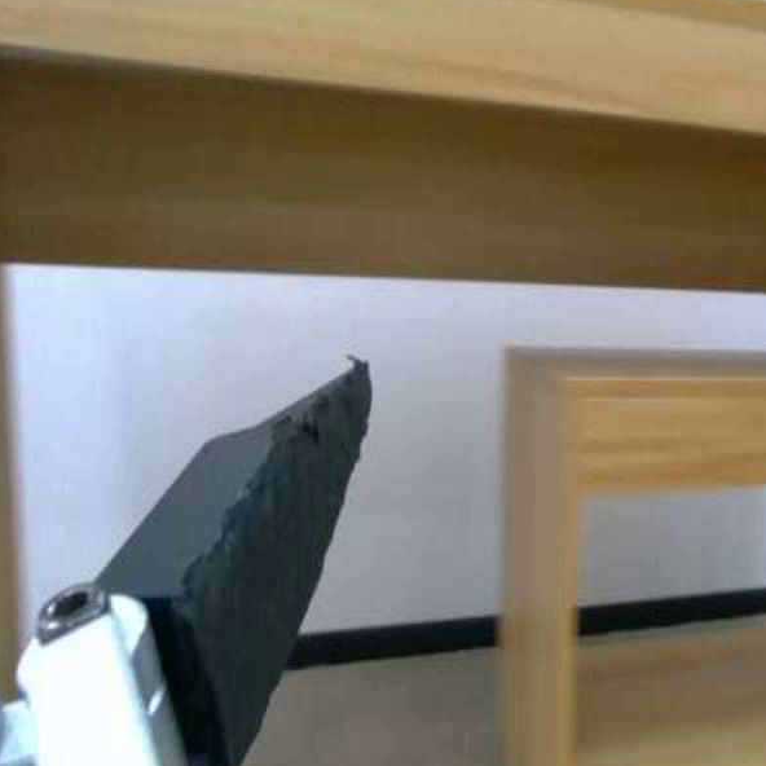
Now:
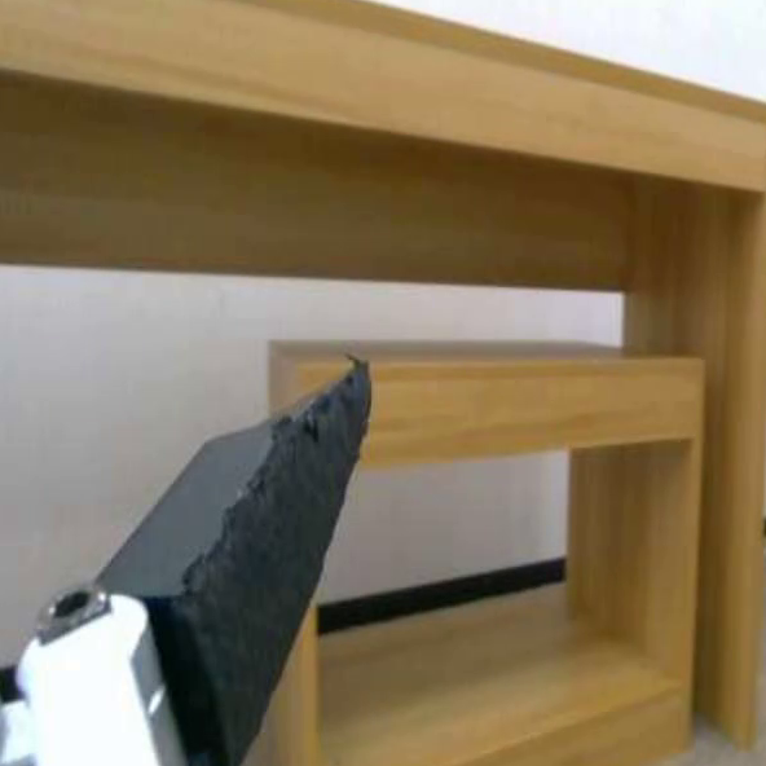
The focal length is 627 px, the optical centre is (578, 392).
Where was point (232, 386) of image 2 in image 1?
[455, 390]
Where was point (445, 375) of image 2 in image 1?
[708, 393]
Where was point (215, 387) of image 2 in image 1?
[440, 391]
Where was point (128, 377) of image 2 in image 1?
[366, 379]
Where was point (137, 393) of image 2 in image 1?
[373, 395]
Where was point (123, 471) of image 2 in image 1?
[360, 469]
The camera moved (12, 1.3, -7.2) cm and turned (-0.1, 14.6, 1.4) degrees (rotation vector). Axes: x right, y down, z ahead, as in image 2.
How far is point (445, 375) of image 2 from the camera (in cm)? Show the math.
In image 1: (708, 393)
Lens distortion: small
With the camera's turn undone = (708, 393) rotated by (0.1, -14.6, -1.4) degrees = (546, 391)
Disparity in x = 546 − 445 = 101 px
Pixels from centre = 546 − 578 = -32 px
Depth = (focal length × move right − pixels from centre × move ahead) ÷ disparity = (627 × 12 − (-32) × (-7.2)) ÷ 101 = (7524 − 230.4) ÷ 101 = 7293.6 ÷ 101 = 72.2 cm
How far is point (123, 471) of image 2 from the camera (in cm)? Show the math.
In image 1: (360, 469)
Lens distortion: small, but non-square pixels can throw off triangulation
Estimated depth ≈ 107.9 cm
